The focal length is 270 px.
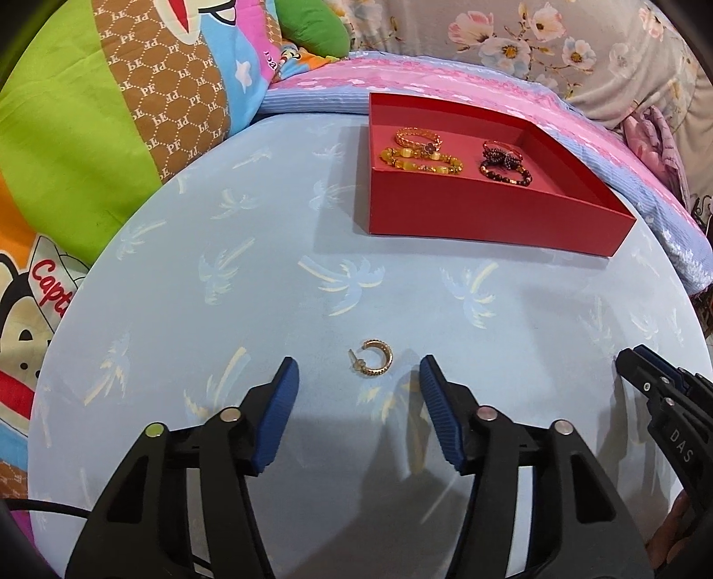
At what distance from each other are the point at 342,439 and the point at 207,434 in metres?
0.06

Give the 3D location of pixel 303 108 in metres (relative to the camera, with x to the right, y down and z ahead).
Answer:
(-0.085, -0.289, 0.363)

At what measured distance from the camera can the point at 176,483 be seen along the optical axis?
0.05 meters

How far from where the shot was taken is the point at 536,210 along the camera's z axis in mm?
151

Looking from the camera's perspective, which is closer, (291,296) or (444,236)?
(291,296)

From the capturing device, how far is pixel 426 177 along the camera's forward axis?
14.2cm

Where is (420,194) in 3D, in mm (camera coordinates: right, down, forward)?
(37, -56, 153)

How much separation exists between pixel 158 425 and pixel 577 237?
0.28 metres

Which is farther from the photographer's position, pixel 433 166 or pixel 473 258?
pixel 433 166

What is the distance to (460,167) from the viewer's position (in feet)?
0.80

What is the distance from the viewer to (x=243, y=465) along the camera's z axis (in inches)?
2.33

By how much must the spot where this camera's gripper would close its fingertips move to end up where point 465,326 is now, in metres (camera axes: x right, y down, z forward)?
(0.059, -0.014, 0.010)

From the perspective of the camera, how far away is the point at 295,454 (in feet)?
0.33

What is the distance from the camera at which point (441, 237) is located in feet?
0.59

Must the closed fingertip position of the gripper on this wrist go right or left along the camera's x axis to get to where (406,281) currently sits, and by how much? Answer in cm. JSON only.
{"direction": "right", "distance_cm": 2.9}

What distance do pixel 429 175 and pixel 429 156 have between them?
0.474 ft

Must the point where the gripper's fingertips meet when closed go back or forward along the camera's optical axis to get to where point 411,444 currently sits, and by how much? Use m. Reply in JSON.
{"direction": "back", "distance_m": 0.027}

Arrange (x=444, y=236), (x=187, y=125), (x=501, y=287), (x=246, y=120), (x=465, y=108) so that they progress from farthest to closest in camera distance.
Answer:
(x=246, y=120) > (x=465, y=108) > (x=187, y=125) > (x=444, y=236) > (x=501, y=287)

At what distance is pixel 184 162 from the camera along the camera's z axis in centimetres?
24.1

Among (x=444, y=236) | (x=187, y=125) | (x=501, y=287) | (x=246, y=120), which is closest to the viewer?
(x=501, y=287)

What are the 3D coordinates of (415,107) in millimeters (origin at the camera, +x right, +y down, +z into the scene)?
(77, -241, 299)

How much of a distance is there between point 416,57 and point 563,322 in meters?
1.15

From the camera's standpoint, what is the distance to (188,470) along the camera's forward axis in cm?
8.9

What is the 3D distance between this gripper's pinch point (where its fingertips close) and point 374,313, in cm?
2.8

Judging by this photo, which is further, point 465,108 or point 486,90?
point 486,90

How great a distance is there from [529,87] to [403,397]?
3.870ft

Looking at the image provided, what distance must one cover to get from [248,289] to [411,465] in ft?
0.42
